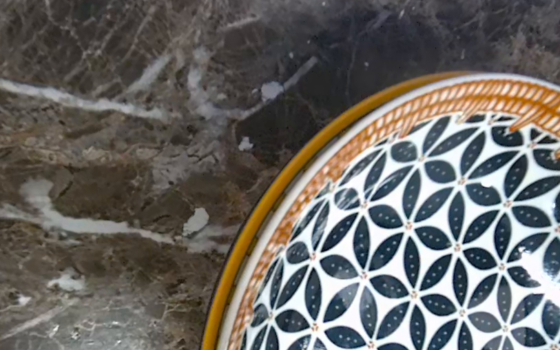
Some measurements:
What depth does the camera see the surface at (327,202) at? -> 15.8 centimetres.
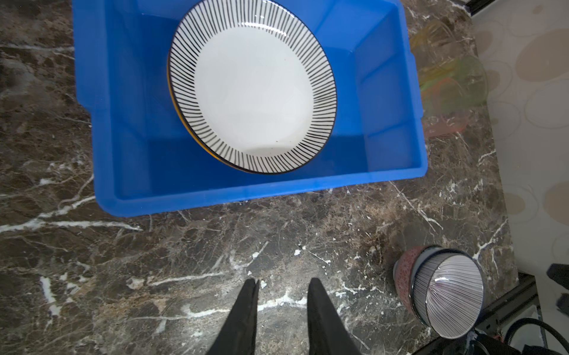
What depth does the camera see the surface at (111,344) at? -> 21.3 centimetres.
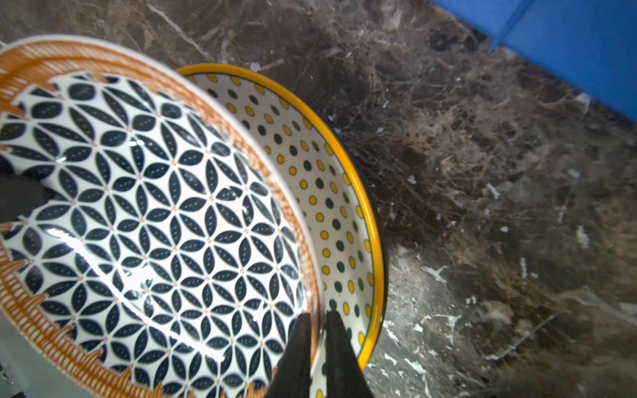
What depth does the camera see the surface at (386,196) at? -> 13.8 centimetres.
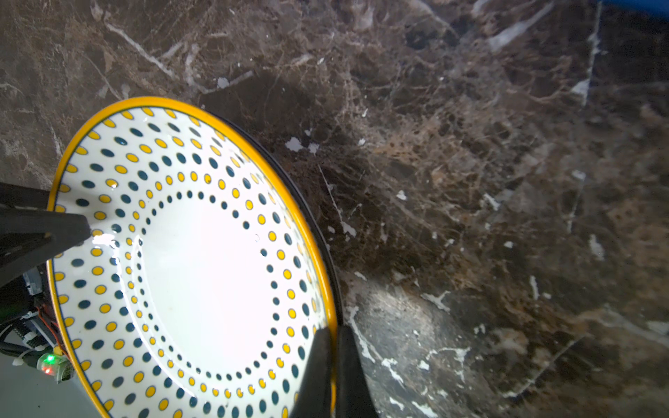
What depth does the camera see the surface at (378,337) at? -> 13.5 centimetres.
